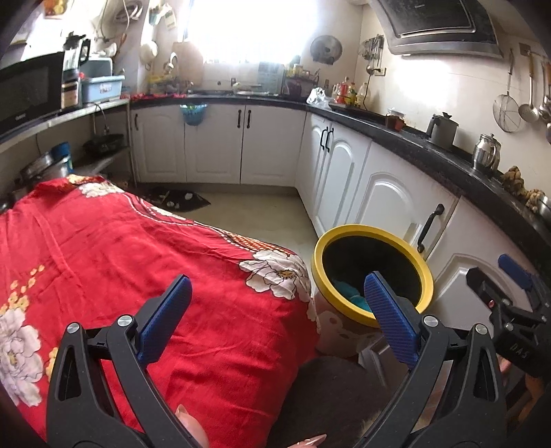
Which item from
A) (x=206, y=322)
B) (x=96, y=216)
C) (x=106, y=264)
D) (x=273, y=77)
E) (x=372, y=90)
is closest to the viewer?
(x=206, y=322)

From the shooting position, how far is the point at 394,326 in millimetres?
72

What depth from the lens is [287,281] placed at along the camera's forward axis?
0.27 m

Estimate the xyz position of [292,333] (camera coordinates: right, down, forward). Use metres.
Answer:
(0.020, 0.134, 0.224)

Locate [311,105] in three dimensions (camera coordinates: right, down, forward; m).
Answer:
(0.219, -0.683, 1.139)

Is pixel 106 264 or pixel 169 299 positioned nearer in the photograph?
pixel 169 299

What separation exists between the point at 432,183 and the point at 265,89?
1.71m

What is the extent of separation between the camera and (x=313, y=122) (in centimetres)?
120.8

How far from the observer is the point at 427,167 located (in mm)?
378

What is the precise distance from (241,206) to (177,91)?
115.1 cm

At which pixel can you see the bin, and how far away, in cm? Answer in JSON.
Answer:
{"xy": [427, 275], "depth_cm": 35.9}

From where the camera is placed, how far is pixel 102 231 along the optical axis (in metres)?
0.27

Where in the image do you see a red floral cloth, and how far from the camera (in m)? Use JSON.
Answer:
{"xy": [120, 248], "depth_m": 0.253}

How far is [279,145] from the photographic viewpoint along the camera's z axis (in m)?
1.43

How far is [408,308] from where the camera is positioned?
0.243 ft

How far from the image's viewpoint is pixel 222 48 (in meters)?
1.40

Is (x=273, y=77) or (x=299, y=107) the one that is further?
(x=273, y=77)

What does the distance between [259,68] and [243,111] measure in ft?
2.26

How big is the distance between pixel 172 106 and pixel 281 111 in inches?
29.51
